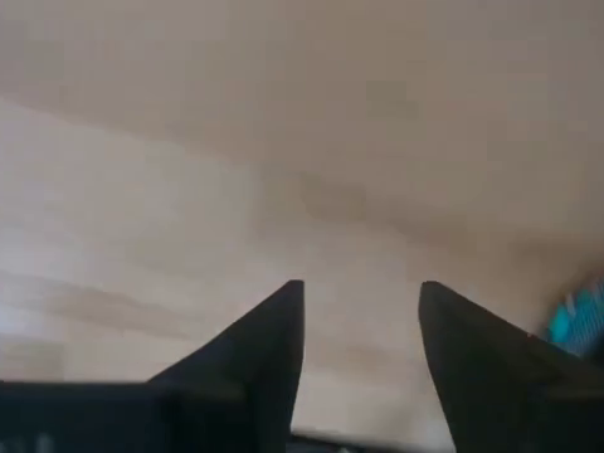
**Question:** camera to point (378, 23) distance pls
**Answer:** ~14.7 cm

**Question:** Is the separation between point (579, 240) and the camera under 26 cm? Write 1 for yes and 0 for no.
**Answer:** 1

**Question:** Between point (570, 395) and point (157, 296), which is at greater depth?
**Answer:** point (157, 296)

